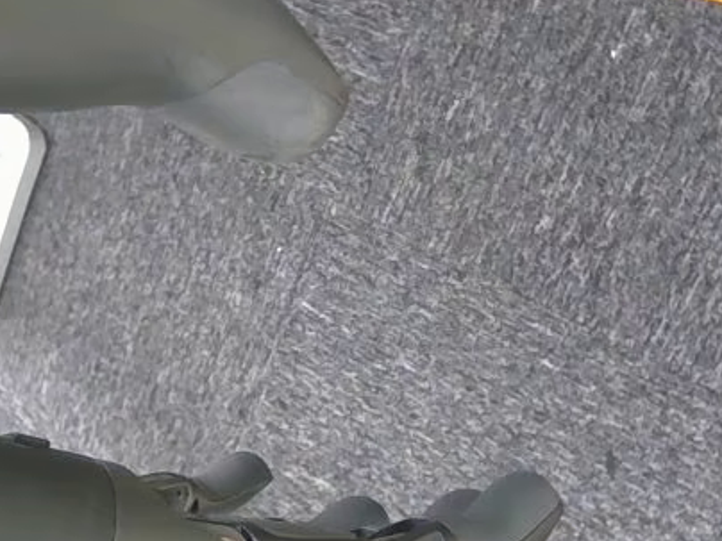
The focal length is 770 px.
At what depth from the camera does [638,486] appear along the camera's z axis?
73.4 cm

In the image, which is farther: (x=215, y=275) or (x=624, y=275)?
(x=215, y=275)

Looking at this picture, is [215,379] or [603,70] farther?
[215,379]

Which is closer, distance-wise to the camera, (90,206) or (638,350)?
(638,350)

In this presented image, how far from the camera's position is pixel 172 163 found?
1.01 metres

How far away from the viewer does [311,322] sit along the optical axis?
0.91m

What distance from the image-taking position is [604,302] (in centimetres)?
75.0

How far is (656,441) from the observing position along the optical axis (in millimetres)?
725

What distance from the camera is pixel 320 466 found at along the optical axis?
905 millimetres

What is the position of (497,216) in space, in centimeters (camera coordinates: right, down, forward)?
(14.1, -5.4, 80.1)

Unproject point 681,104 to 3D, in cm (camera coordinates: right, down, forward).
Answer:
(29.4, -15.1, 71.7)

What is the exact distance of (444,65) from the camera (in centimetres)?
82.8

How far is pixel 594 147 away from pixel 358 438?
408mm

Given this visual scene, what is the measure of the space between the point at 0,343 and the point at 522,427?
0.83m

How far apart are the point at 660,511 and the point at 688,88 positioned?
15.60 inches

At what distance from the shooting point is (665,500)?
2.367 feet

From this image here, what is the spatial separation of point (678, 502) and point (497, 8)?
20.43 inches

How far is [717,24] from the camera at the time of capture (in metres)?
0.70

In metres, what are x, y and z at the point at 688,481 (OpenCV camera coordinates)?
(0.307, 0.198, 0.711)

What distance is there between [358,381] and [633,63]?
438 millimetres

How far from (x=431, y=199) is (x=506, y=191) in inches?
3.27
